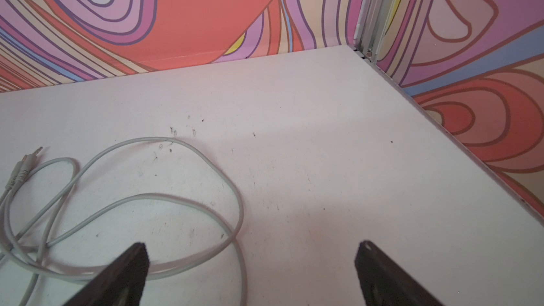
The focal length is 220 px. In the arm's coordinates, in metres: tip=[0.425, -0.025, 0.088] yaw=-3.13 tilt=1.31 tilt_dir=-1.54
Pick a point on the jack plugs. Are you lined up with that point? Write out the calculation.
Jack plugs: at (25, 164)
Spot straight below the gripper: (258, 302)
Error right in the picture ≈ -0.254 m
Error up in the picture ≈ 0.123 m
Picture right, in the arm's axes = (cos(yaw), sin(yaw)) = (cos(-3.13), sin(-3.13)) = (-1.000, -0.012)
Picture up, in the arm's axes = (-sin(yaw), cos(yaw)) = (0.012, -1.000)
Move = error right · picture right + error up · picture up = -0.254 · (-1.000, -0.012) + 0.123 · (0.012, -1.000) = (0.255, -0.120) m
New position = tip + move = (0.425, -0.025) + (0.255, -0.120) = (0.680, -0.145) m
Length of the move = √(0.255² + (-0.120)²) = 0.282 m
Lined up (within 0.02 m)? 0.282 ≥ 0.02, so no
